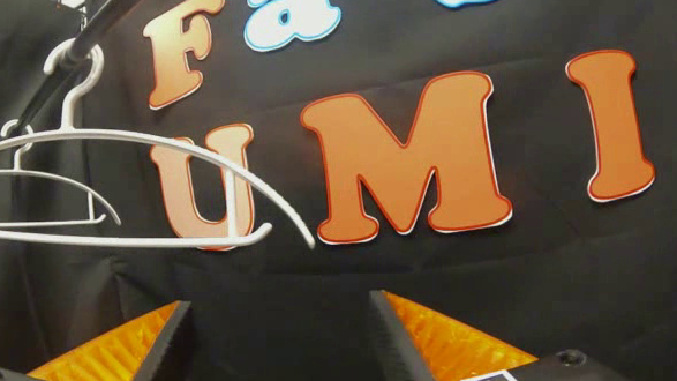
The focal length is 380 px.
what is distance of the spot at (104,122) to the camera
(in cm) 85.7 cm
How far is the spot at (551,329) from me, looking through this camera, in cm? 59.8 cm
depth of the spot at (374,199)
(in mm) 691 mm
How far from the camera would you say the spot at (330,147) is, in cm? 69.9 cm
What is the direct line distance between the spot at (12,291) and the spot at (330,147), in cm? 86.1 cm
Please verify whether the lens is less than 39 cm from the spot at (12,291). no
